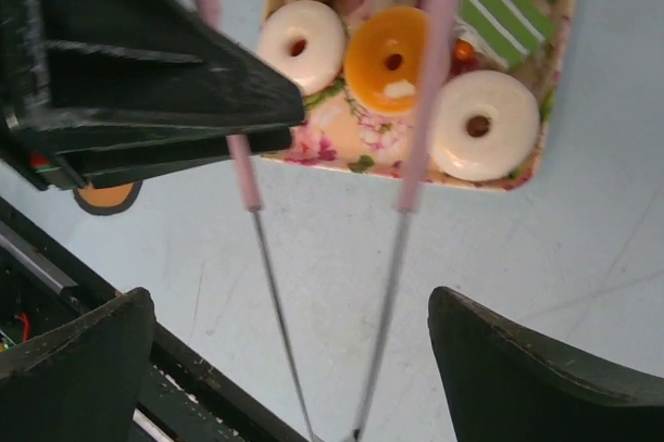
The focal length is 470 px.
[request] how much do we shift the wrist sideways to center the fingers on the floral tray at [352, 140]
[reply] right by 4.7 cm
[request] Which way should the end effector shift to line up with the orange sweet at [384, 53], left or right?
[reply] right
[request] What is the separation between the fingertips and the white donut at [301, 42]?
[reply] about 25.4 cm
